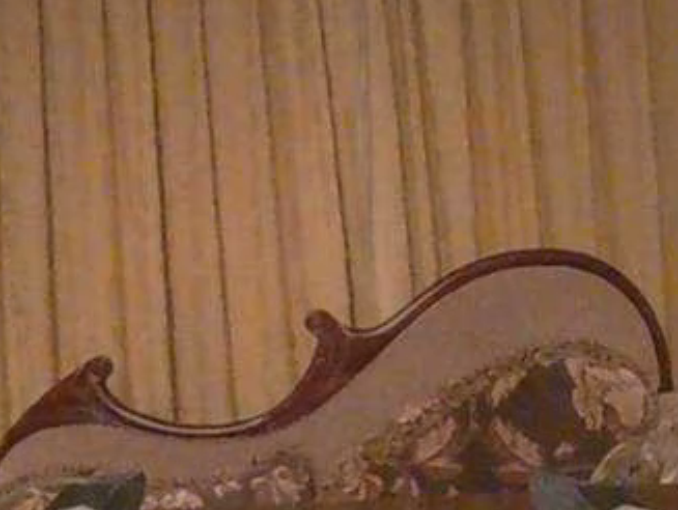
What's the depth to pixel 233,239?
About 2494 mm
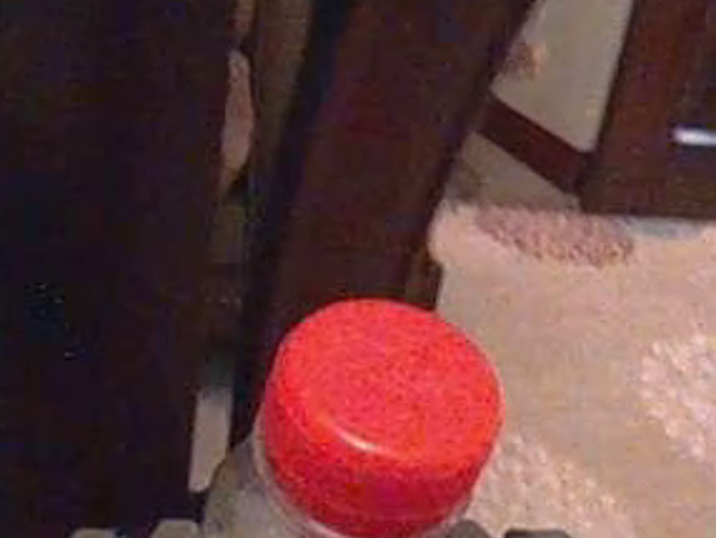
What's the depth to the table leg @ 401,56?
About 359 mm
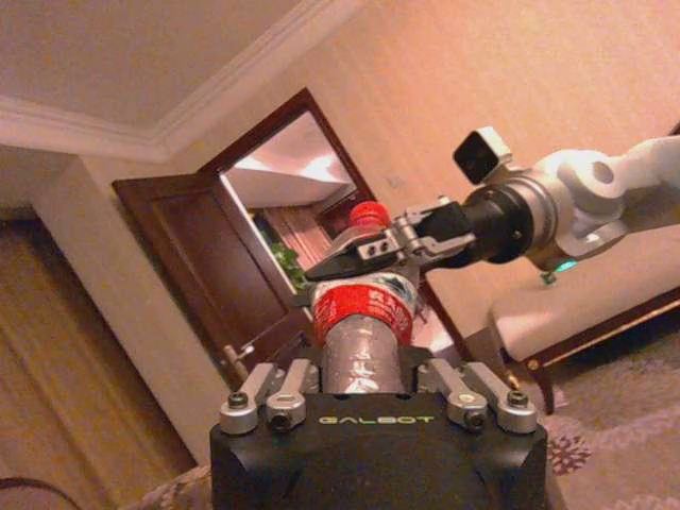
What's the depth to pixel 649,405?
About 1458 mm
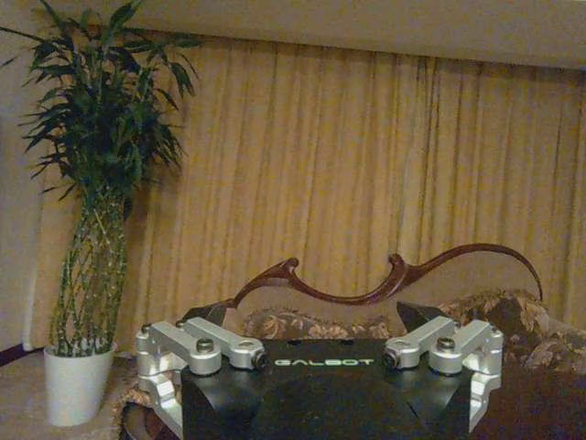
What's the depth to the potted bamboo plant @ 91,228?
About 1834 mm
